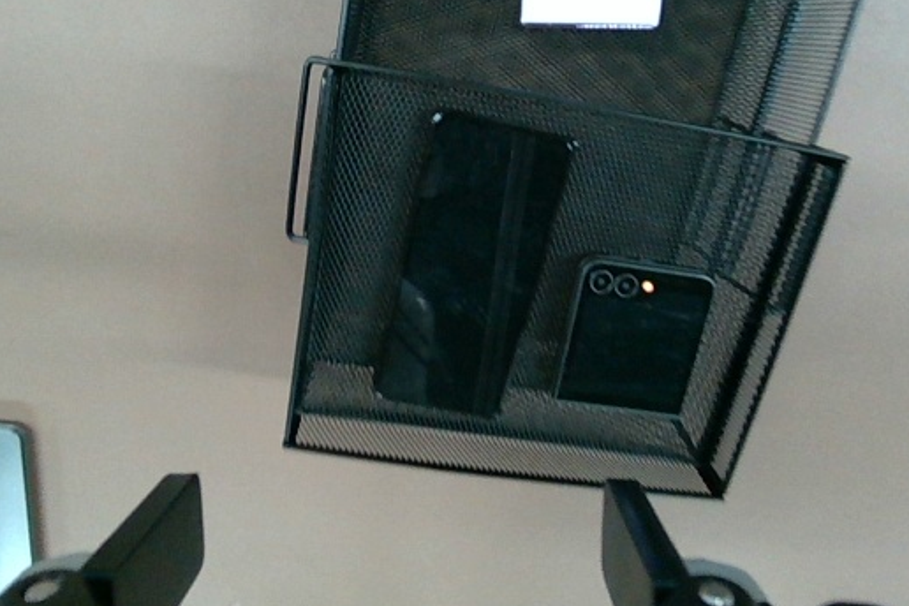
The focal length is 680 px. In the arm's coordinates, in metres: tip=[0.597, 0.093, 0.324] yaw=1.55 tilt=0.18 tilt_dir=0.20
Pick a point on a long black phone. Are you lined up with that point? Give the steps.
Long black phone: at (472, 259)
Where the gripper would land: (413, 260)
Offset right in the picture ≈ 0.030 m
Offset up in the picture ≈ 0.000 m
Picture right, in the arm's axes = (cos(yaw), sin(yaw)) = (cos(1.55), sin(1.55)) = (0.021, 1.000)
Picture up, in the arm's axes = (-sin(yaw), cos(yaw)) = (-1.000, 0.021)
Move = offset right × picture right + offset up × picture up = 0.030 × (0.021, 1.000) + 0.000 × (-1.000, 0.021) = (0.001, 0.030) m
Target = tip + move = (0.597, 0.093) + (0.001, 0.030) = (0.598, 0.123) m
Distance to move = √(0.001² + 0.030²) = 0.030 m
Lined up (within 0.02 m)? 0.030 ≥ 0.02, so no
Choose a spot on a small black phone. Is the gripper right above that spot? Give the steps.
Small black phone: at (631, 335)
Where the gripper would land: (413, 260)
Offset right in the picture ≈ 0.114 m
Offset up in the picture ≈ -0.045 m
Picture right, in the arm's axes = (cos(yaw), sin(yaw)) = (cos(1.55), sin(1.55)) = (0.021, 1.000)
Picture up, in the arm's axes = (-sin(yaw), cos(yaw)) = (-1.000, 0.021)
Move = offset right × picture right + offset up × picture up = 0.114 × (0.021, 1.000) + (-0.045) × (-1.000, 0.021) = (0.047, 0.113) m
Target = tip + move = (0.597, 0.093) + (0.047, 0.113) = (0.644, 0.206) m
Distance to move = √(0.047² + 0.113²) = 0.122 m
Lined up (within 0.02 m)? 0.122 ≥ 0.02, so no
